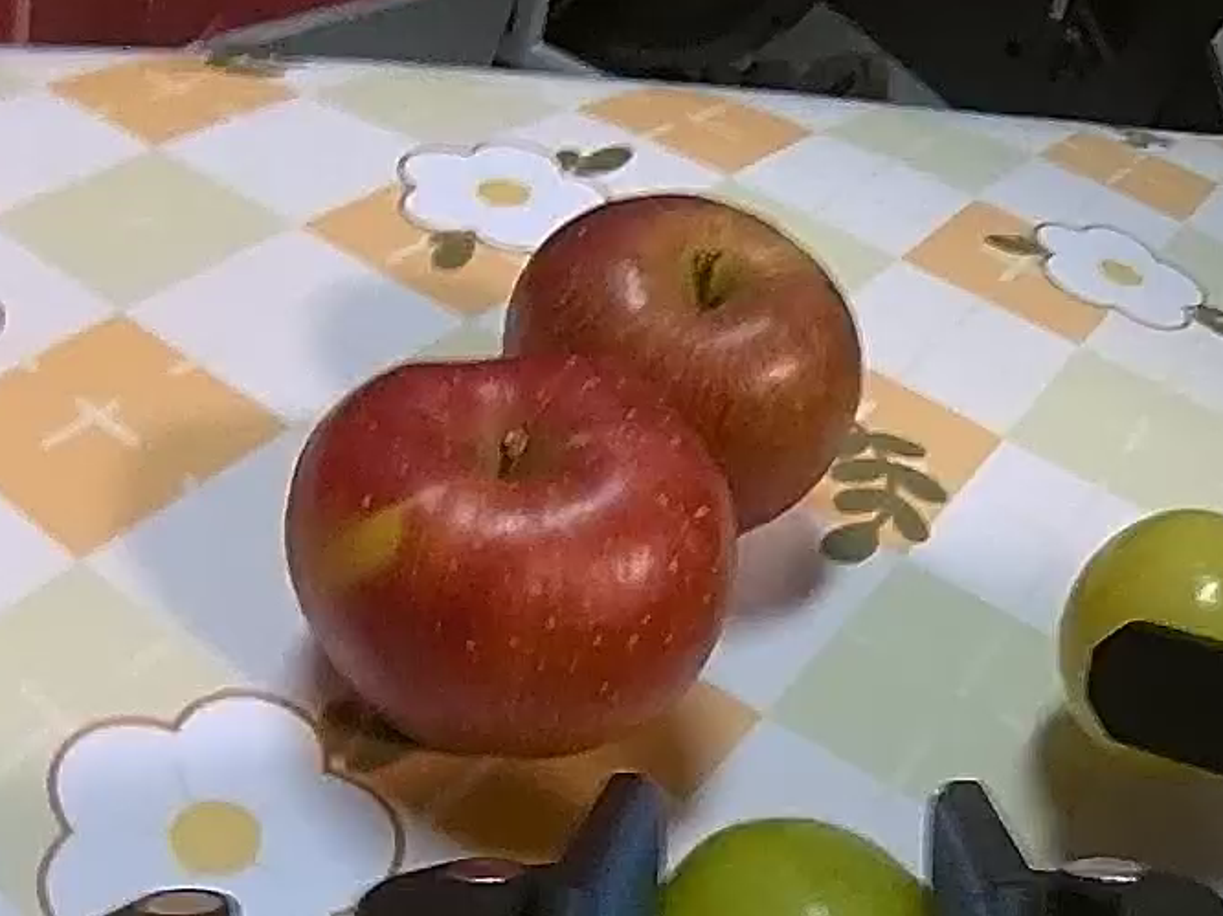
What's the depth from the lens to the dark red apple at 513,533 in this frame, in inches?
approx. 7.1 inches
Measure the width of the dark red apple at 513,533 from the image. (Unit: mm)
approx. 63 millimeters
